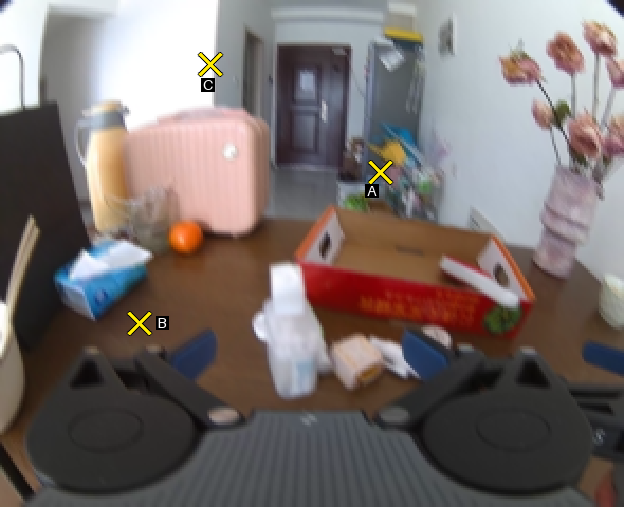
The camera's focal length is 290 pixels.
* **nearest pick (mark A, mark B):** mark B
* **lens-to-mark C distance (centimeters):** 213.5
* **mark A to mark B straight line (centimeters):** 288.8
